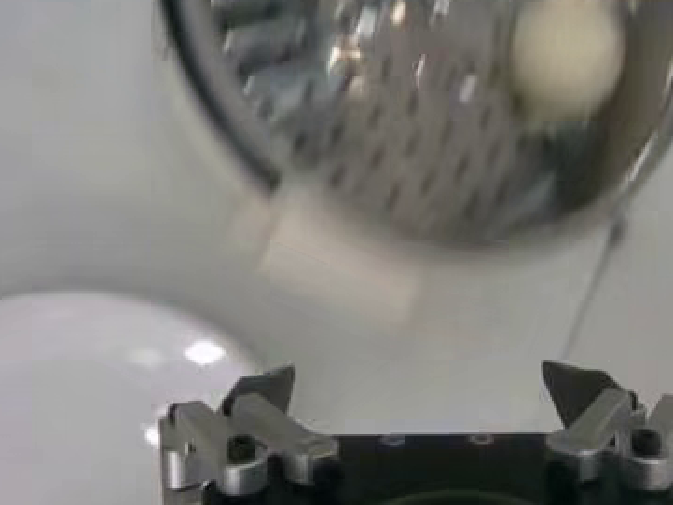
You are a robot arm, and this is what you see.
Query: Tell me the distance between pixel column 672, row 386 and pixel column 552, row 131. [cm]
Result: 25.6 cm.
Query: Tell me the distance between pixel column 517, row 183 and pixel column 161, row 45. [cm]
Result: 26.7 cm.
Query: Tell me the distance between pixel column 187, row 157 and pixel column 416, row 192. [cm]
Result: 18.8 cm.
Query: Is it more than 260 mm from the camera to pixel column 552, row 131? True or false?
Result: True.
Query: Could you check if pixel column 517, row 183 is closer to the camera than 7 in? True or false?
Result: False.
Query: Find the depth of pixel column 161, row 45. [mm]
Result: 442 mm.
